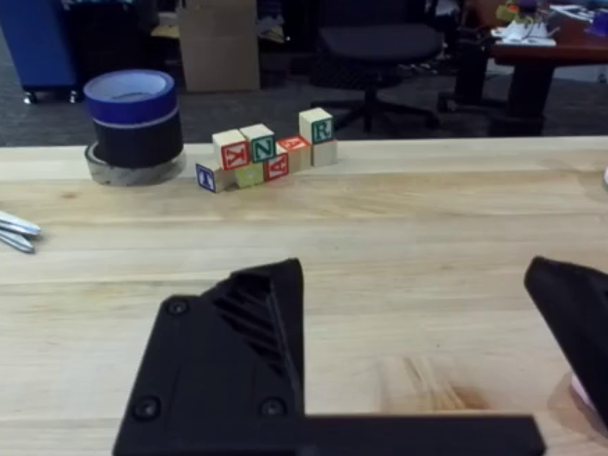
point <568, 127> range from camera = 2.53 m.
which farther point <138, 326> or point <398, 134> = Point <398, 134>.
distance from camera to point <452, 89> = 3.04 m.
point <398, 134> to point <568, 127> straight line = 0.84 m.
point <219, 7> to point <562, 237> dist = 2.76 m.
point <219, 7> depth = 2.85 m.
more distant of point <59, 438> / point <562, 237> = Point <562, 237>.
